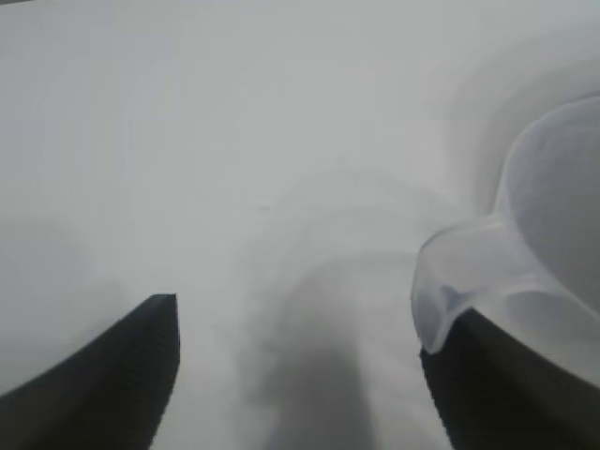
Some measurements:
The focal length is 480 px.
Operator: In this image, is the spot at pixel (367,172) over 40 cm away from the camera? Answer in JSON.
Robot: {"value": false}
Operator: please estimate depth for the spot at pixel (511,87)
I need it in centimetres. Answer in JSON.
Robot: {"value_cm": 24.8}
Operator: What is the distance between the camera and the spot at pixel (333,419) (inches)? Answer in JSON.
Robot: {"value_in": 6.1}
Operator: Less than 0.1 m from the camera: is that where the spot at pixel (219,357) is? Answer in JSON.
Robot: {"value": false}
